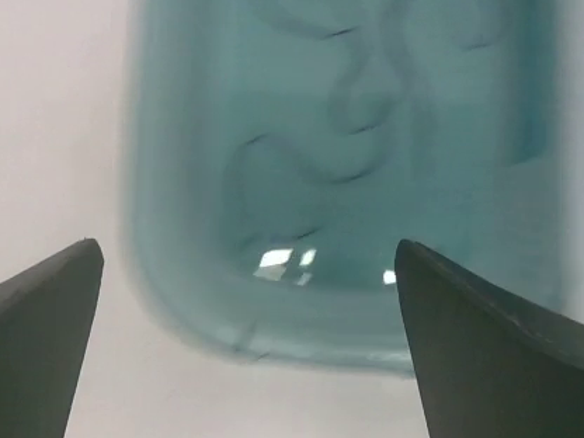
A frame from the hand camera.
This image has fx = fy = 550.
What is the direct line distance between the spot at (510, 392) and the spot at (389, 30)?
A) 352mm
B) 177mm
A
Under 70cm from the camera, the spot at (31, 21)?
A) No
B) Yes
B
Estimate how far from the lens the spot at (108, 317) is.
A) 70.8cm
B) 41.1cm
B
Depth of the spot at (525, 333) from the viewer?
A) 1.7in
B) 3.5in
B
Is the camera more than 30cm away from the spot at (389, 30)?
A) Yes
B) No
A
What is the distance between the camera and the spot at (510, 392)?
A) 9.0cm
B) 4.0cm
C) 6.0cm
A
